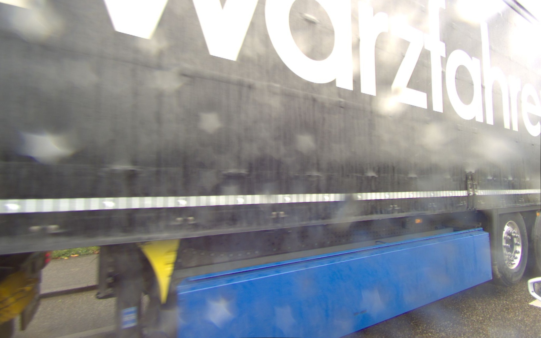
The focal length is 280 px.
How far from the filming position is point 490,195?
128 inches

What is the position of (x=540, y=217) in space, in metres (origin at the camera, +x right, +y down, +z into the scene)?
(3.67, 0.61, 3.79)

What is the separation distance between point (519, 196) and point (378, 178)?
111 inches

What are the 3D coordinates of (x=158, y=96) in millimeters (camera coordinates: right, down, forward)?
(-539, -340, 1311)

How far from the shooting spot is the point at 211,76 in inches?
59.6

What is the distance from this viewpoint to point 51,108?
1133mm

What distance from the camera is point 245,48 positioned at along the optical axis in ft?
5.42

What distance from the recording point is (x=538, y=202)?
3.65 m

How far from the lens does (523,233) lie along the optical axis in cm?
390

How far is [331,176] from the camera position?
75.8 inches

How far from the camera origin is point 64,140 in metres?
1.16

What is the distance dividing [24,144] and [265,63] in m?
1.24

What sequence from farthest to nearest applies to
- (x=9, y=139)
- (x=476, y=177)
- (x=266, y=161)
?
1. (x=476, y=177)
2. (x=266, y=161)
3. (x=9, y=139)

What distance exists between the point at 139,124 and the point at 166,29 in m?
0.50

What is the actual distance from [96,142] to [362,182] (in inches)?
67.3

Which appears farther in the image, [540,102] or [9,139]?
[540,102]

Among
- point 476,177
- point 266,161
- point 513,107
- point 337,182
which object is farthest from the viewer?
point 513,107

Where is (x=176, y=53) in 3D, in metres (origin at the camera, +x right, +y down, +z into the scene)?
(-0.50, -0.58, 1.43)

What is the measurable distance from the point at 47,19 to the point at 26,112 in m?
0.39

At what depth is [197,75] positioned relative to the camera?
1473mm

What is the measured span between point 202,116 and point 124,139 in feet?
1.29

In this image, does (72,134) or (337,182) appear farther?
(337,182)

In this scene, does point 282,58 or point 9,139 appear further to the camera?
point 282,58
